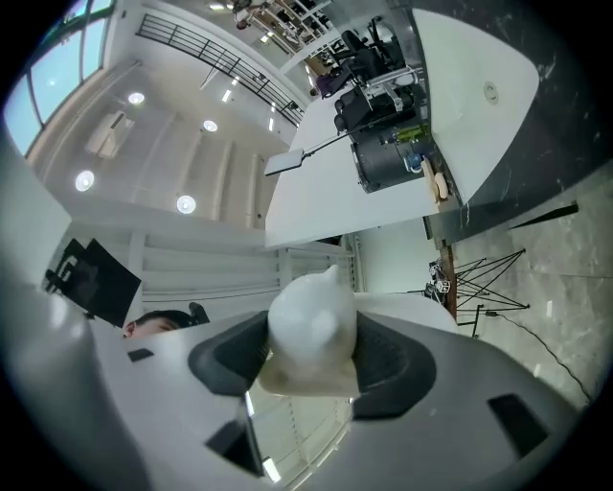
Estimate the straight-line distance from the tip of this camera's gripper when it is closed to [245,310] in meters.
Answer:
2.15

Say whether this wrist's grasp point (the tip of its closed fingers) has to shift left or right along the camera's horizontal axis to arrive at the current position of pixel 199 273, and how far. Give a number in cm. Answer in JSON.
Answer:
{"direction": "left", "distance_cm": 127.0}

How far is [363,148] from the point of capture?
4.408ft

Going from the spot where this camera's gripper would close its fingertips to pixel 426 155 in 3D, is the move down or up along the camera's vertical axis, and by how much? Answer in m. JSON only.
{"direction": "up", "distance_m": 0.430}

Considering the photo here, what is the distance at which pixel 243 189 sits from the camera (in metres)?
6.09

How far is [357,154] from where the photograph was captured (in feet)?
4.51

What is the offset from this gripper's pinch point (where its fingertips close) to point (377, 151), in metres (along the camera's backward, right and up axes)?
(-1.149, 0.732, 0.978)

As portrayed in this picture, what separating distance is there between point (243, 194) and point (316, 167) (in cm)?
465.7

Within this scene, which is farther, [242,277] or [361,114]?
[242,277]

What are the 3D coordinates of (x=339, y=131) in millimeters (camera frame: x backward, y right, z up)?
(-1561, 414, 1408)

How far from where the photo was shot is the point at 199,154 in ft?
14.84

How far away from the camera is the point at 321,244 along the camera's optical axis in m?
3.21

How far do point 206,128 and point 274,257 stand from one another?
6369 mm

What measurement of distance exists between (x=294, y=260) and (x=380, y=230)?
3532mm

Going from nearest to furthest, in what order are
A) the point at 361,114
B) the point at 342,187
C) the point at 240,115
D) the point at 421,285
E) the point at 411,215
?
the point at 411,215 → the point at 361,114 → the point at 342,187 → the point at 421,285 → the point at 240,115

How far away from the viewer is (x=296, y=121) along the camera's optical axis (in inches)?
266.06

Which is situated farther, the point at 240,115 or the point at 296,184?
the point at 240,115

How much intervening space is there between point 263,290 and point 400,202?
6.948 ft

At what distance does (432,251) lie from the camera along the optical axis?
365.0 centimetres

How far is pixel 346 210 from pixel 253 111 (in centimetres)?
764.6

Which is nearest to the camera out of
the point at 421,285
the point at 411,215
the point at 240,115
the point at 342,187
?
the point at 411,215

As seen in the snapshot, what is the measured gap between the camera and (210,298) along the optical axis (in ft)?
4.95

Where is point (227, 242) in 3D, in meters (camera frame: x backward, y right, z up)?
(-1.668, -0.990, 0.002)

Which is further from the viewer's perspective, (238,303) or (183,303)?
(238,303)

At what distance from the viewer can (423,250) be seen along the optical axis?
3820mm

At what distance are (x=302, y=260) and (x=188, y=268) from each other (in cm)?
208.7

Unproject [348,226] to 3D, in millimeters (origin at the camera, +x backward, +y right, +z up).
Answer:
(-1287, 375, 142)
